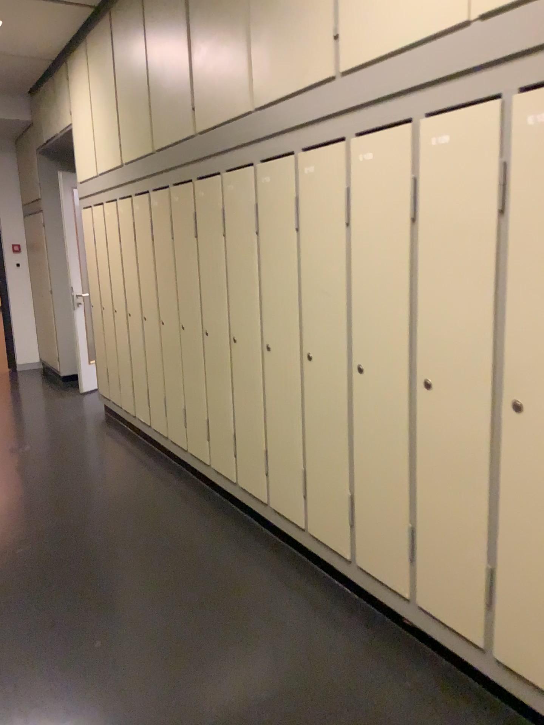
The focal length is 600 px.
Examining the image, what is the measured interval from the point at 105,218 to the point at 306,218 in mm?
2810

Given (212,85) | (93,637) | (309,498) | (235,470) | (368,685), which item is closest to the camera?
(368,685)

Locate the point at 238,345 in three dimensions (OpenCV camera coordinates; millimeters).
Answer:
(-161, -44, 2941)

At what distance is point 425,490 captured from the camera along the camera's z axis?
1.95 m

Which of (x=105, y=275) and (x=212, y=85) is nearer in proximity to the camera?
(x=212, y=85)

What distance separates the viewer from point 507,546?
1.69 m

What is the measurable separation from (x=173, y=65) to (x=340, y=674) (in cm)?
295

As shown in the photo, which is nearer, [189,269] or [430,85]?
[430,85]

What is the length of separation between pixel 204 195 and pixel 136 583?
190cm

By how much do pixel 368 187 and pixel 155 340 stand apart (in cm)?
228

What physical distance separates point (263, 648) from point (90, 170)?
387cm

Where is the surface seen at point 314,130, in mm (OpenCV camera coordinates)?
(162, -831, 2217)

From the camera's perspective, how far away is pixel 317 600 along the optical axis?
237 cm

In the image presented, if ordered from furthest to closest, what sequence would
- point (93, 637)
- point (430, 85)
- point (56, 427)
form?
point (56, 427) → point (93, 637) → point (430, 85)

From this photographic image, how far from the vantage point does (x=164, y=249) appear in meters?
3.64

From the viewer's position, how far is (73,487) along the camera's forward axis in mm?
3633

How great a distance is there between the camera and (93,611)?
2.36 metres

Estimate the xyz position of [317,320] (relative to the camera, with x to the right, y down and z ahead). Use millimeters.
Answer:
(182, -135, 2340)

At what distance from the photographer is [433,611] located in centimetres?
199

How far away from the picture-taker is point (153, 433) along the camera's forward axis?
14.0 ft

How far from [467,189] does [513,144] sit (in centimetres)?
17

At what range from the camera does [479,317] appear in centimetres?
168
